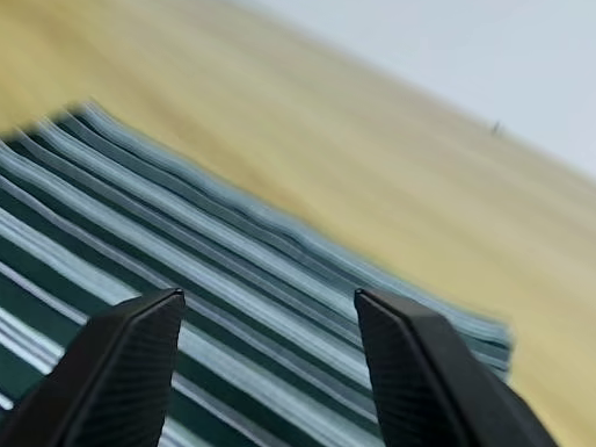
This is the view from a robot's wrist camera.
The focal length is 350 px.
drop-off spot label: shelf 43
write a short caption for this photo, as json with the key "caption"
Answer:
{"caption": "a striped cloth on a wooden surface, seen between two dark gripper fingers"}
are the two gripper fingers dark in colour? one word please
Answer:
yes
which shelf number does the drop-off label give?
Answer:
shelf 43
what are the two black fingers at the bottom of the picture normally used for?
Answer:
gripping and picking things up
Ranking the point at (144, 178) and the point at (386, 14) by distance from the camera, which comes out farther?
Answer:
The point at (386, 14)
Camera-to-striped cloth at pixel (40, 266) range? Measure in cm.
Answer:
15.9 cm
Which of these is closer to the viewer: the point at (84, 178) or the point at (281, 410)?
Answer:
The point at (281, 410)
